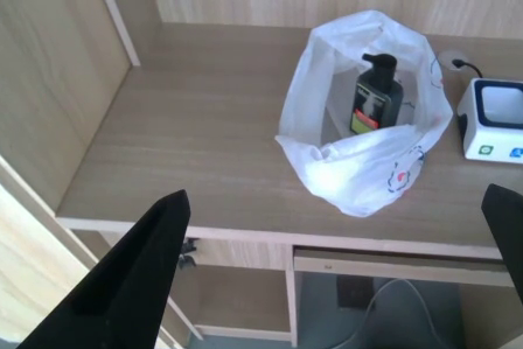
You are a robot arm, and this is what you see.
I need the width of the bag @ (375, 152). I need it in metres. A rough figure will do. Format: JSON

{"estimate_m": 0.21}

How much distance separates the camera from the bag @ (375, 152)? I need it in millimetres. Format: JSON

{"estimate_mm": 434}

